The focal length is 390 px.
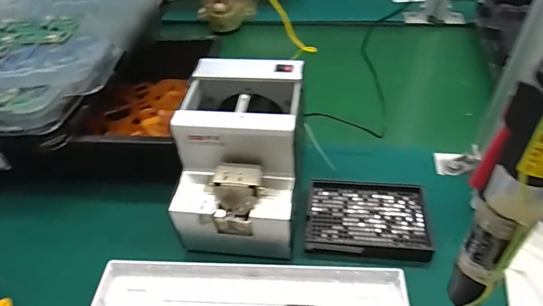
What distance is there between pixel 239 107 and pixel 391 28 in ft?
1.853

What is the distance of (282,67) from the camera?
439 mm

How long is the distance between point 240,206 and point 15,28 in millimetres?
481

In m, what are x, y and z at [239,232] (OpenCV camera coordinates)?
(-0.033, 0.082, 0.404)

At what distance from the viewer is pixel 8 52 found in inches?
21.28

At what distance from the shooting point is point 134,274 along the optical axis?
1.374 ft

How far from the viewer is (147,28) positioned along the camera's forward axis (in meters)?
0.676

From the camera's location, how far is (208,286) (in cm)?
40.2

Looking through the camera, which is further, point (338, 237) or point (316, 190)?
point (316, 190)

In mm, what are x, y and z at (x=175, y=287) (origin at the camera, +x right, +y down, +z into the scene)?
(-99, 138, 401)

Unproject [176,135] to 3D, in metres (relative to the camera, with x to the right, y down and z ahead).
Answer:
(-0.095, -0.017, 0.391)

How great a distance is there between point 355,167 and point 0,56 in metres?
0.507

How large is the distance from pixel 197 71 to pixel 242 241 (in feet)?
0.646

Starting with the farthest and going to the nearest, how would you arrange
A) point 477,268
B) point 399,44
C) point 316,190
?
1. point 399,44
2. point 316,190
3. point 477,268

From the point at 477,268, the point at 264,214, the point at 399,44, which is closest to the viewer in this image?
the point at 477,268

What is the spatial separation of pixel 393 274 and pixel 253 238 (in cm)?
14.5

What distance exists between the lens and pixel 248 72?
0.439 m

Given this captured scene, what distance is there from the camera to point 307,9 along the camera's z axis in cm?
88.7

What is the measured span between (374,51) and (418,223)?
0.526 metres

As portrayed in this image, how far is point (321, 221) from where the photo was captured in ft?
1.477

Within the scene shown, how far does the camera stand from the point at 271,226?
15.60 inches

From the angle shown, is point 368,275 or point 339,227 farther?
point 339,227

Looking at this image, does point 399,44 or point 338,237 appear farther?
point 399,44
